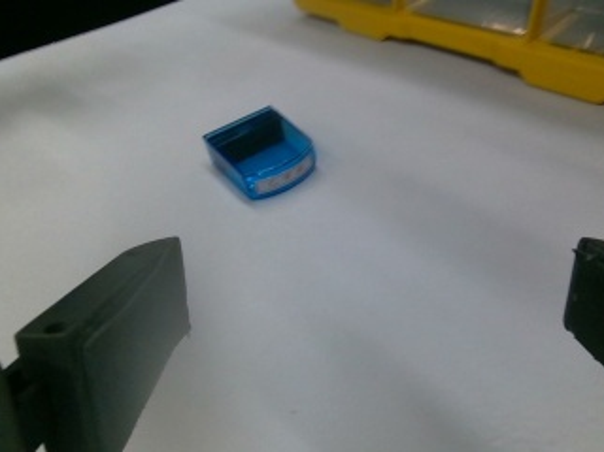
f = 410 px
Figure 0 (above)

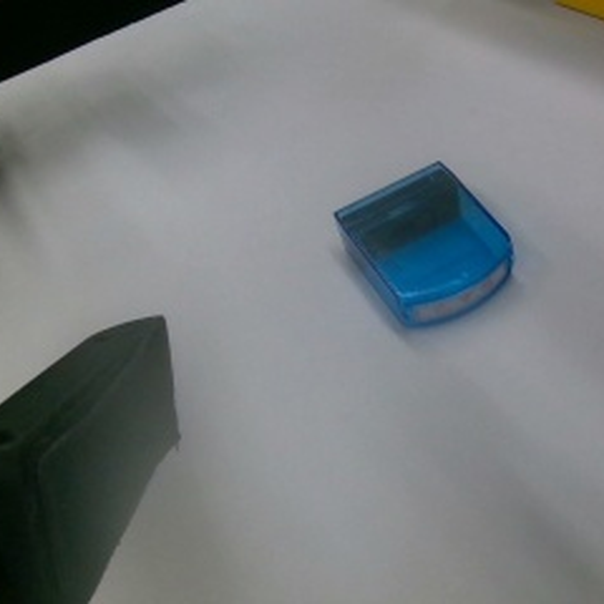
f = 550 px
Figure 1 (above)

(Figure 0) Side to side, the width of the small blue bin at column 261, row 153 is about 5.3 cm.
